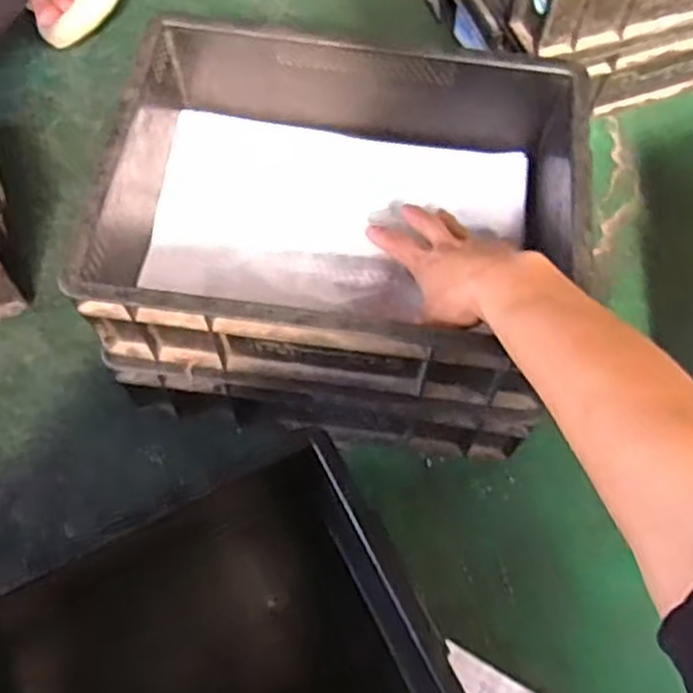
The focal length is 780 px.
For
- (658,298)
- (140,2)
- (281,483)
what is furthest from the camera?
(140,2)

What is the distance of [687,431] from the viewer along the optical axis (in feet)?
1.047

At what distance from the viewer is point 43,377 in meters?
0.707

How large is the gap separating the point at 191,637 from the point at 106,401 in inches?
8.31

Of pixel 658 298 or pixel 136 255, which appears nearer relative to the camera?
pixel 136 255

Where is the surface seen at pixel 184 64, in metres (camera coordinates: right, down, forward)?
(-0.133, -0.233, 0.630)

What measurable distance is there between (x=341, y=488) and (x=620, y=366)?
9.64 inches

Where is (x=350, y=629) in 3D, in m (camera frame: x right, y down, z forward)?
(0.004, 0.216, 0.618)

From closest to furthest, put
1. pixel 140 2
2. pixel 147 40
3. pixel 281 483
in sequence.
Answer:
pixel 147 40 < pixel 281 483 < pixel 140 2

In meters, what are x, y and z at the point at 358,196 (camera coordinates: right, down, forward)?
(0.011, -0.135, 0.690)

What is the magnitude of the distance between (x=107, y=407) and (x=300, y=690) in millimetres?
282

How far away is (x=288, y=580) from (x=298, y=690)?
78 mm

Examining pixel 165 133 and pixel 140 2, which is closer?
pixel 165 133

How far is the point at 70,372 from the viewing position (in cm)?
70.8

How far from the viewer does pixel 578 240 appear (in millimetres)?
518

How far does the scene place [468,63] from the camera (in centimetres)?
58.9

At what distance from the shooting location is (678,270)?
0.790m

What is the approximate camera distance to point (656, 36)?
73.9 centimetres

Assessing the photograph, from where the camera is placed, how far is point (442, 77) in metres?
0.600

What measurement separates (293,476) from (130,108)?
1.012 feet

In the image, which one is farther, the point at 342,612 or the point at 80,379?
the point at 80,379

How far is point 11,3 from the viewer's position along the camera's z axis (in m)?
0.647
